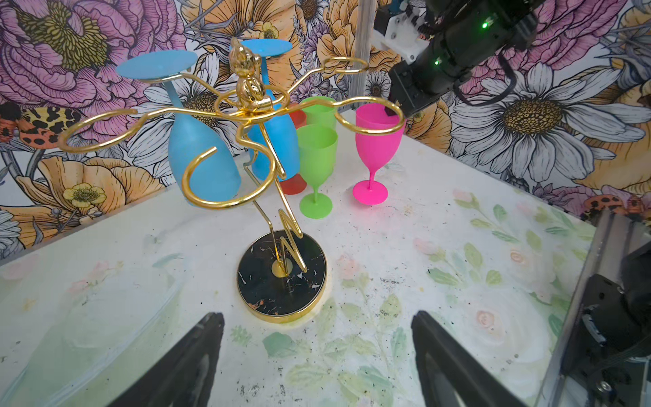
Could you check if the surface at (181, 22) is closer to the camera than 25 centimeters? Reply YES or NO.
NO
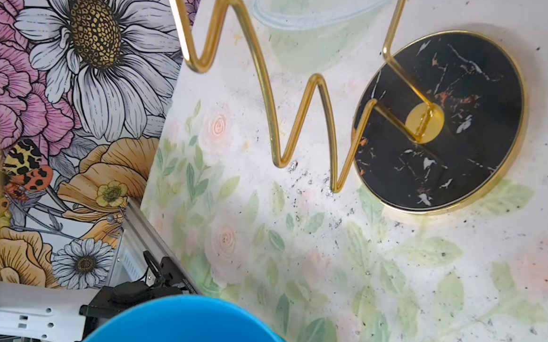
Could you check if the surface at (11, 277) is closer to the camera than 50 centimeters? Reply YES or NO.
NO
